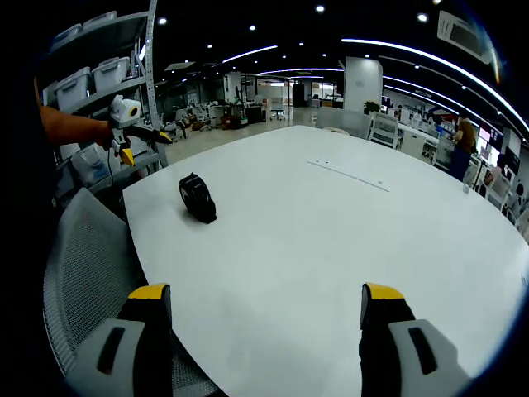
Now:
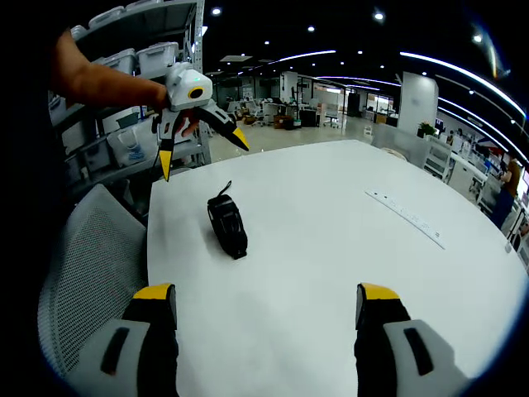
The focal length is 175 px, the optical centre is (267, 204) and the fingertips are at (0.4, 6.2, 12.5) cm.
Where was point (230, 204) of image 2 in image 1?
[198, 179]
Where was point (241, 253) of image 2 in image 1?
[212, 217]
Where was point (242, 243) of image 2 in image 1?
[211, 210]
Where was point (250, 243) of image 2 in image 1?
[217, 211]
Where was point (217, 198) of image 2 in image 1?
[187, 177]
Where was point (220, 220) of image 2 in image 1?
[191, 191]
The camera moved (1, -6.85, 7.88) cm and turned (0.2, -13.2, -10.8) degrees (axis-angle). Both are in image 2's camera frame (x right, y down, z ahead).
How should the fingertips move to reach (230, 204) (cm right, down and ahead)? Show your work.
Match in image 1: (198, 179)
Lens distortion: too large to triangulate
Estimated depth ≈ 27.8 cm
Right of the camera ≈ -6.0 cm
Down from the camera ≈ 0.1 cm
Offset = (right, down, depth) - fingertips = (-6.0, 0.1, 27.8) - (0.4, 6.2, 12.5) = (-6.4, -6.1, 15.3) cm
Between the fingers? no
